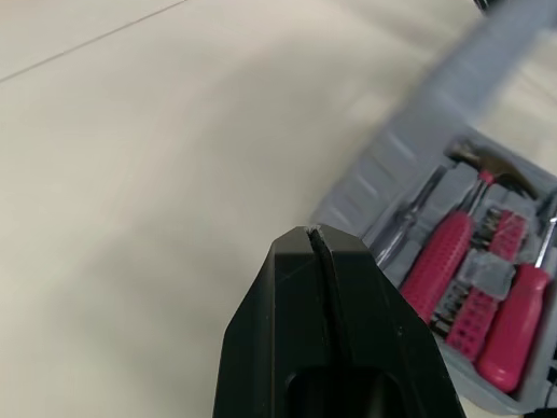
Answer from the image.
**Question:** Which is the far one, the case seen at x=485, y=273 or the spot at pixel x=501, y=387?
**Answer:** case seen at x=485, y=273

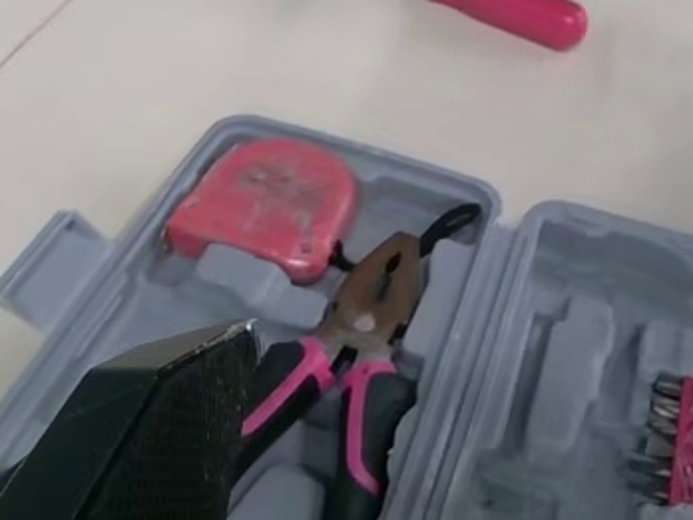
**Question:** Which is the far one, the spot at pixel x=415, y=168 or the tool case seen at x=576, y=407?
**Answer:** spot at pixel x=415, y=168

